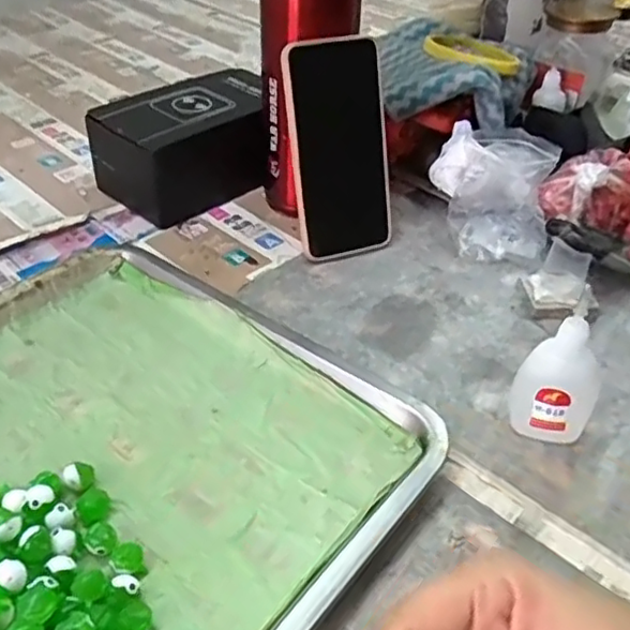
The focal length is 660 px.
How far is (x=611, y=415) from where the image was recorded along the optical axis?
0.410 meters

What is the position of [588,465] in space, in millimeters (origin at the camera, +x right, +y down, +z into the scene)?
(158, 87, 379)

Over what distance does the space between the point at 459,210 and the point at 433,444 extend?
0.840 feet

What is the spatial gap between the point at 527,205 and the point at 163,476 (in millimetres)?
362

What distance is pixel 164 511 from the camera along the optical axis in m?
0.350

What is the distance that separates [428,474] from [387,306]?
166 millimetres

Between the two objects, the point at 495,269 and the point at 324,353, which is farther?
the point at 495,269

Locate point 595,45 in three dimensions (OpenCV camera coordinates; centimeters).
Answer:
(27.1, -26.1, 63.7)

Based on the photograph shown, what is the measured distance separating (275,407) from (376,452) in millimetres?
69

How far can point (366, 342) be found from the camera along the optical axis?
45.9cm

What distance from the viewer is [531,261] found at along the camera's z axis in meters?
0.529

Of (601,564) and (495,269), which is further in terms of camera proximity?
(495,269)

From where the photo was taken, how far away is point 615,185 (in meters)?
0.529

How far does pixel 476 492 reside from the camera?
0.365 meters

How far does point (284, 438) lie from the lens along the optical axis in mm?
389

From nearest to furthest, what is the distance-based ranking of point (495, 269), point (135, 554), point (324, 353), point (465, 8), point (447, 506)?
point (135, 554)
point (447, 506)
point (324, 353)
point (495, 269)
point (465, 8)

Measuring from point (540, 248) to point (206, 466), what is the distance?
12.63 inches

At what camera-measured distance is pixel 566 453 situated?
387 millimetres

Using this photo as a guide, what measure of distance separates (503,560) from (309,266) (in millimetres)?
341

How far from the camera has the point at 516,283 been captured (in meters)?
0.505

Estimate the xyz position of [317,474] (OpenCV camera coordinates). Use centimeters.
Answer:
(0.1, 8.9, 36.9)

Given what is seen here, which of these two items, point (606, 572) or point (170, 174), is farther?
point (170, 174)

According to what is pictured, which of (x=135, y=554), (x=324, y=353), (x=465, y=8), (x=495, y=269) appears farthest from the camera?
(x=465, y=8)
